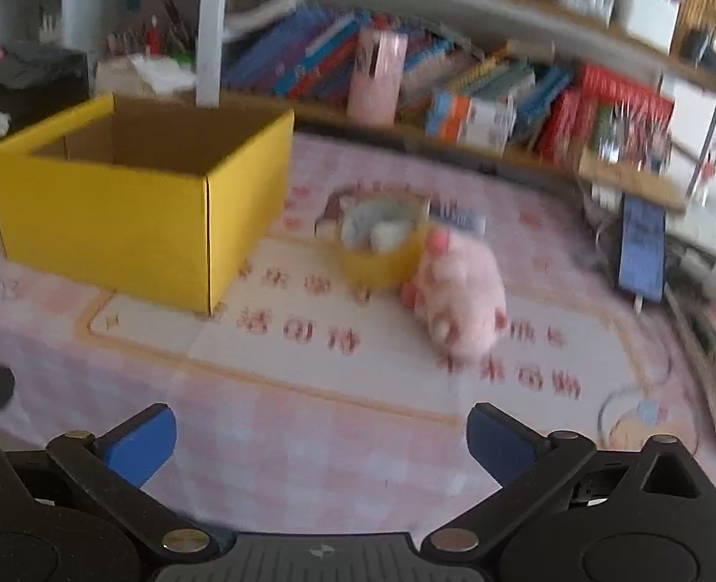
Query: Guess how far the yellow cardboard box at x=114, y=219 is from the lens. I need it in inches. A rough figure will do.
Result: 12 inches
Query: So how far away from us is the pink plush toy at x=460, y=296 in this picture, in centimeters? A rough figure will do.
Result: 34 centimeters
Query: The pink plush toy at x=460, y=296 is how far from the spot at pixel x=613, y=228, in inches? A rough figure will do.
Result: 14 inches
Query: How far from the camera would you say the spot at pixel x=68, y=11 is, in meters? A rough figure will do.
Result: 0.74 meters
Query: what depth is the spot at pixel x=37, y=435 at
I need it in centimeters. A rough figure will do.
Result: 38 centimeters
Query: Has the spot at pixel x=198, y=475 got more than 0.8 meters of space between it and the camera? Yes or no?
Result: no
